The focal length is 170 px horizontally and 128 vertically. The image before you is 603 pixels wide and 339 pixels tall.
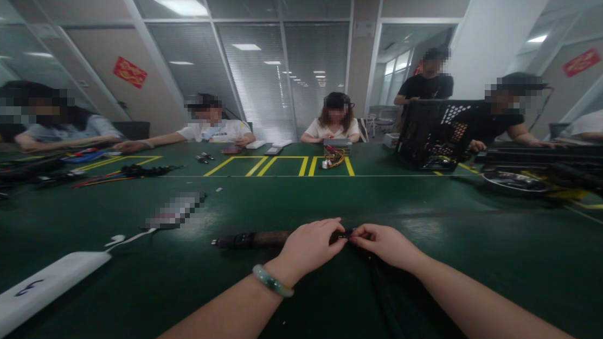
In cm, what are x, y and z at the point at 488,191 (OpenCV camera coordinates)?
(62.0, 9.7, 46.6)

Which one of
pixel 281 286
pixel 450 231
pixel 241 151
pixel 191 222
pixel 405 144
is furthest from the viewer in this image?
pixel 241 151

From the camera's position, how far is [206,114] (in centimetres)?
142.2

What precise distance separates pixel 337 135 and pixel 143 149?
128.5 centimetres

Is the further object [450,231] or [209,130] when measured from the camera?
[209,130]

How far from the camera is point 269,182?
0.67 meters

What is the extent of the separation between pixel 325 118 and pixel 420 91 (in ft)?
3.81

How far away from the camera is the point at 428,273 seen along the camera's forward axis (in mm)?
217

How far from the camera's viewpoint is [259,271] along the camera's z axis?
24.6 cm

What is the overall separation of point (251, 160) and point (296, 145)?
17.90 inches

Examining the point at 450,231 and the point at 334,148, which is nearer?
the point at 450,231

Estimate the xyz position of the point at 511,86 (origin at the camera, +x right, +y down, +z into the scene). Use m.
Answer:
(1.142, -0.610, 0.781)

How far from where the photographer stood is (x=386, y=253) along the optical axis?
0.27 meters

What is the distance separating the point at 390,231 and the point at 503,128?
1.67m

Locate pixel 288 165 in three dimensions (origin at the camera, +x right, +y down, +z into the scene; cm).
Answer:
(-5.3, -2.6, 81.6)

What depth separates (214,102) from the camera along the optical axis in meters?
1.43

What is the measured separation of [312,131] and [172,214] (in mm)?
1122

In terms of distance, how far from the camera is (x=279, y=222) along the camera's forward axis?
0.44m

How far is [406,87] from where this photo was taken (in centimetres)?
162.3

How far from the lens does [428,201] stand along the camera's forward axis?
463mm

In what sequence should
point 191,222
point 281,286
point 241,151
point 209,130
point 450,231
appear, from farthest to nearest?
1. point 209,130
2. point 241,151
3. point 191,222
4. point 450,231
5. point 281,286

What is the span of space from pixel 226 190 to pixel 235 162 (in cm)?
32.3

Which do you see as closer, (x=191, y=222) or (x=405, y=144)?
(x=191, y=222)
